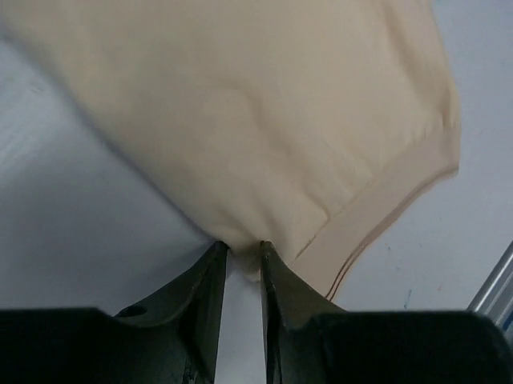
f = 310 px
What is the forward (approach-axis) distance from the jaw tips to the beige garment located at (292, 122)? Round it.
4 cm forward.
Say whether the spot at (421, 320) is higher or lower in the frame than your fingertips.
The spot at (421, 320) is lower in the frame.
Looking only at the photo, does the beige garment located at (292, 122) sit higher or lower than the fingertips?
The beige garment located at (292, 122) is higher in the photo.
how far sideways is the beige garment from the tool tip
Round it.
Should be 2 cm right.
